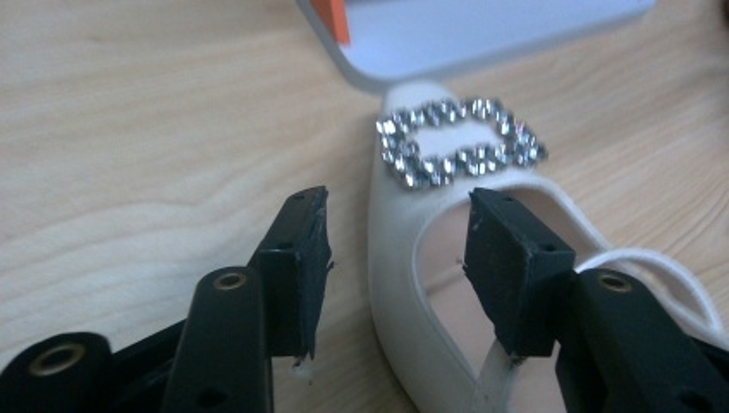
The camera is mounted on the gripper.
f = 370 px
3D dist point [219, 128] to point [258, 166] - 1in
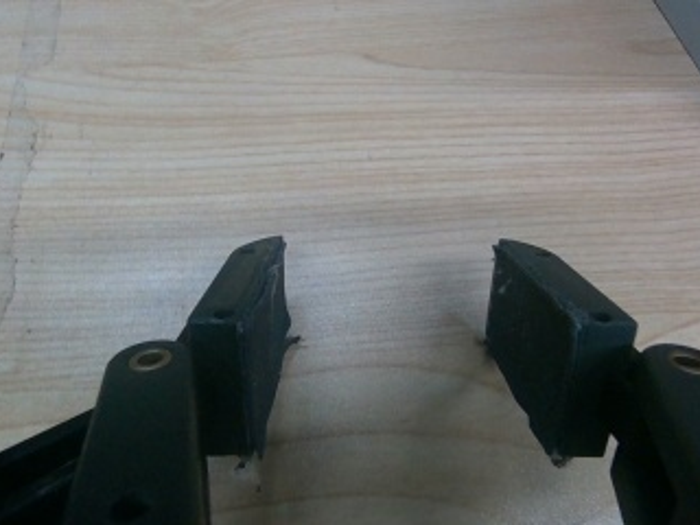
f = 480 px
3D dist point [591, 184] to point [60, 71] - 6in
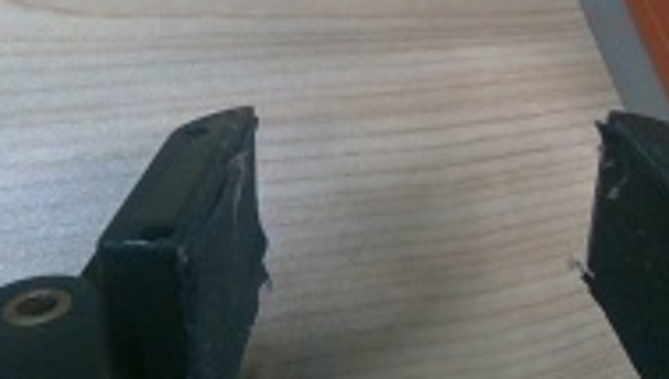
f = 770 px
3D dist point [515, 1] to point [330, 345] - 3in
